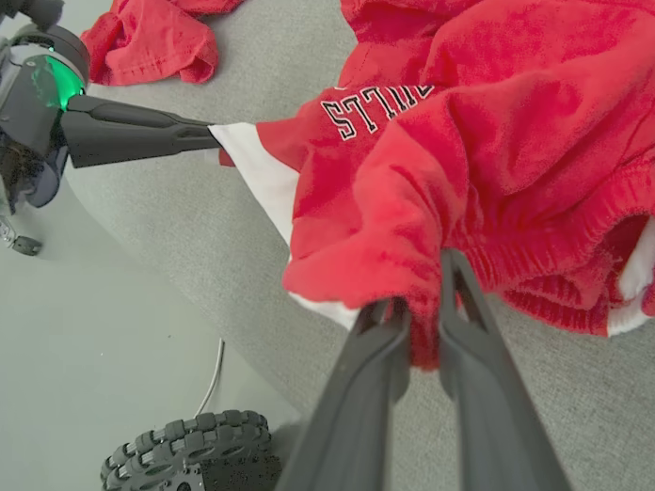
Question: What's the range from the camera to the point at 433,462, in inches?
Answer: Around 8.0 inches.

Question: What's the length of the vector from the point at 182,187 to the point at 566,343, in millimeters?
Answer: Roughly 270 millimeters in a straight line.

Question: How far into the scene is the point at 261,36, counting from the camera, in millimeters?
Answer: Somewhere near 322 millimeters.

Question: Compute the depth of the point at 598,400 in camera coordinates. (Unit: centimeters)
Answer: It's about 16.0 centimeters away.

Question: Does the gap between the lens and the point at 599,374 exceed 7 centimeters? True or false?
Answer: true

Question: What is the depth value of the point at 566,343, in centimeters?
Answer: Roughly 17.0 centimeters.

